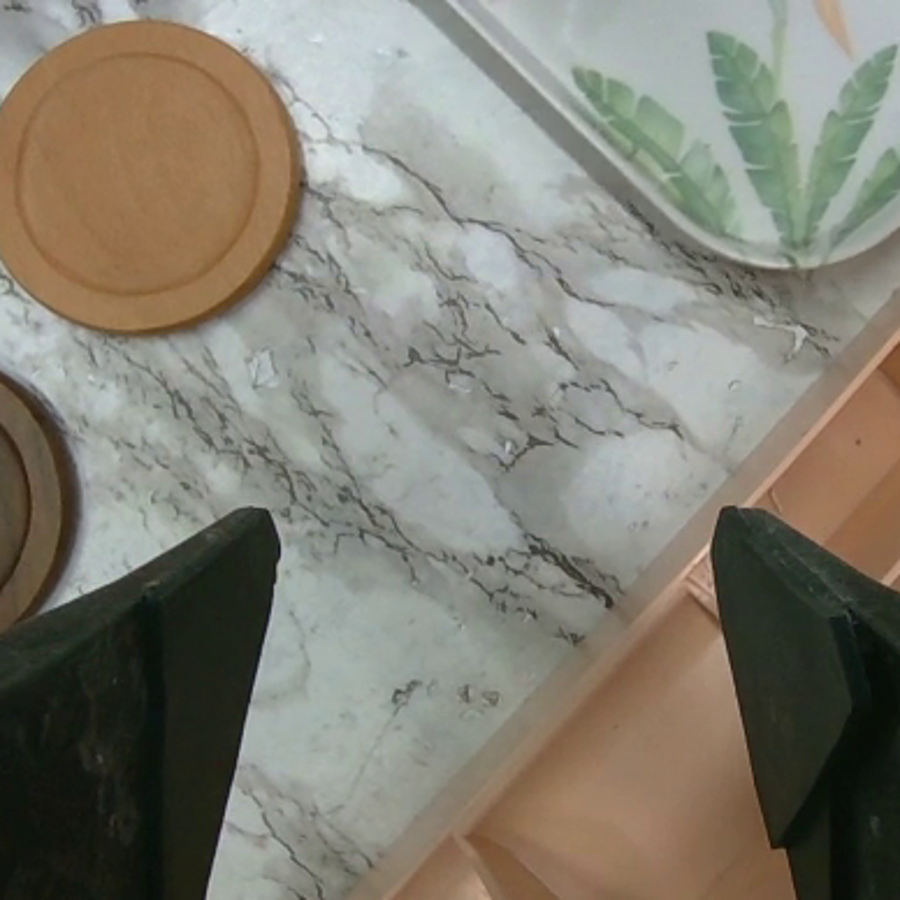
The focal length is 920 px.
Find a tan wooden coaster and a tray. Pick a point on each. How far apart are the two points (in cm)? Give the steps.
Tan wooden coaster: at (142, 170), depth ≈ 25.6 cm
Tray: at (771, 42), depth ≈ 26.1 cm
Offset across the image ≈ 18.2 cm
Depth offset = 26.1 - 25.6 = 0.5 cm
Distance = √(offset across the image² + depth offset²) = √(18.2² + 0.5²) = 18.2 cm
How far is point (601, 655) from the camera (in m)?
0.217
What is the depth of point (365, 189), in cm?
26.2
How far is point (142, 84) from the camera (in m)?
0.257
